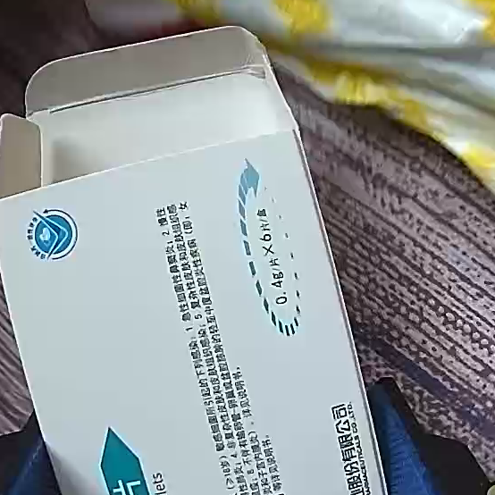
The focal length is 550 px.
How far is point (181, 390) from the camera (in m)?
0.10
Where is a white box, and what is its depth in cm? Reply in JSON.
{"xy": [161, 242], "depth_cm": 9.8}
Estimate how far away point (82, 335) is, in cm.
9.6
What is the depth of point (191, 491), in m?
0.10
